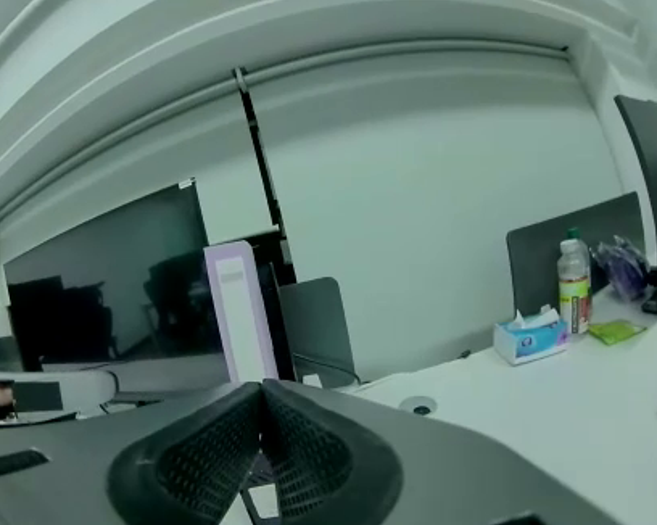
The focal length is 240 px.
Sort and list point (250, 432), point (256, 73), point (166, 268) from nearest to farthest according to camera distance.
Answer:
point (250, 432)
point (166, 268)
point (256, 73)

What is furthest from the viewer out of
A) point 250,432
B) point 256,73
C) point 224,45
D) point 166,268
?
point 256,73

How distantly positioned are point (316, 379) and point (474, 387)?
0.999 ft

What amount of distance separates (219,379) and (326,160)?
693mm

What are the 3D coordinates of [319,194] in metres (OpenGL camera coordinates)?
(-0.024, 0.217, -0.765)

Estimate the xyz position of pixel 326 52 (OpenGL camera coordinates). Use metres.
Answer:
(0.033, 0.759, -0.734)

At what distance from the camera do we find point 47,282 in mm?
291

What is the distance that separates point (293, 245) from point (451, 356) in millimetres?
652

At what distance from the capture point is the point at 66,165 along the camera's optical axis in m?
0.656

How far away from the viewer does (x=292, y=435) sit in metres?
0.078

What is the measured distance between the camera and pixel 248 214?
0.750 m

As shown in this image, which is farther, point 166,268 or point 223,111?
point 223,111

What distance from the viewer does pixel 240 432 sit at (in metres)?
0.077

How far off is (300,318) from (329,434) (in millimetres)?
424

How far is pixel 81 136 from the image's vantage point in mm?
607

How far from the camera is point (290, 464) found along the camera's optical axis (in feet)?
0.258

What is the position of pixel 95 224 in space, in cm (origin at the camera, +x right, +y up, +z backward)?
(-40.9, 6.9, -30.5)

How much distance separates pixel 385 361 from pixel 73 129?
148.3 cm

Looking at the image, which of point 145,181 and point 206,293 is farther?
point 145,181

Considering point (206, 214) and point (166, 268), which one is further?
point (206, 214)

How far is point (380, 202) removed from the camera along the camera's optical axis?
778 millimetres

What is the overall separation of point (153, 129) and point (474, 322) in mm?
1377

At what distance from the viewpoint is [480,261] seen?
805 mm
